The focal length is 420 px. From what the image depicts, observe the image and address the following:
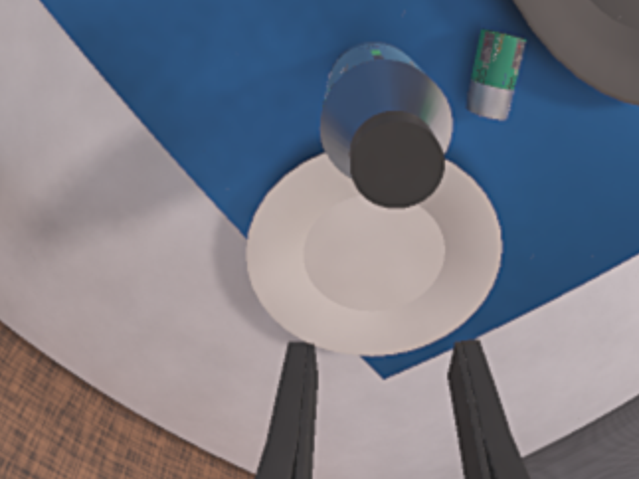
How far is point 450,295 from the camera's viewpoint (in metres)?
0.312

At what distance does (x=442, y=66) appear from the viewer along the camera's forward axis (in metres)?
0.233

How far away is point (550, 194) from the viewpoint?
0.272 metres

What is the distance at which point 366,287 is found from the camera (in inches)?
12.59

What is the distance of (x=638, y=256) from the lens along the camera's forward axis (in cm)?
29.4

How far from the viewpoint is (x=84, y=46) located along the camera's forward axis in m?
0.231

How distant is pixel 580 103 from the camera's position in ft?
0.770

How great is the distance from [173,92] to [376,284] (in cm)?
19.9

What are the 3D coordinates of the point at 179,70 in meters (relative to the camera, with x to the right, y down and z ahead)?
(-0.088, -0.106, 0.242)

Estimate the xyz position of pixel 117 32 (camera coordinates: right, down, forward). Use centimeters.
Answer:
(-12.9, -13.2, 22.8)

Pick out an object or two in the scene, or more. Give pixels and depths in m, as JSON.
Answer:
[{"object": "plate", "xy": [370, 260], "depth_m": 0.306}, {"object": "battery", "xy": [495, 74], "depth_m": 0.209}, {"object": "bottle", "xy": [388, 139], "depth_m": 0.125}]

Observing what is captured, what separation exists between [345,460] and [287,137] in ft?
1.305

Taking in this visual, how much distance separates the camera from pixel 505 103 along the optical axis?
219 millimetres

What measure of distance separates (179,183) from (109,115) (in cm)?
6.9

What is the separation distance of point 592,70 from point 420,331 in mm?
233
